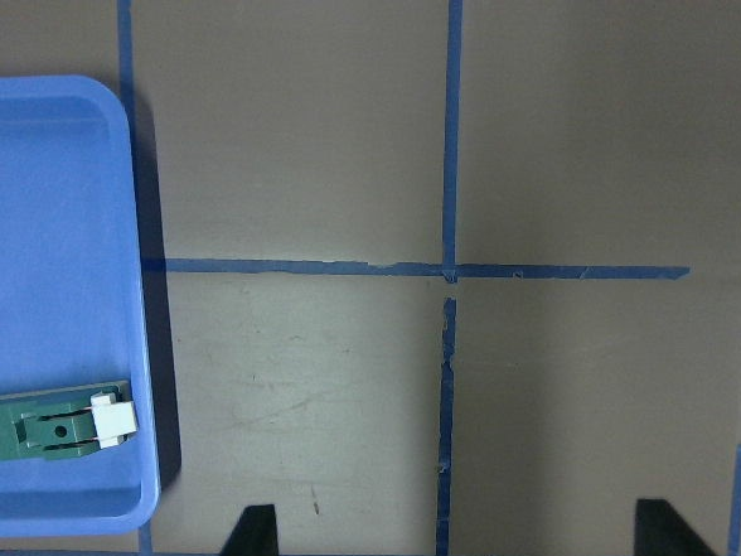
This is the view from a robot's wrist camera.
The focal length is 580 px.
To center the blue tray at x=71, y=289 on the tool axis, the gripper moves 271 mm left and 38 mm up.
The remaining forward travel before the fingers are even with the blue tray is 294 mm.
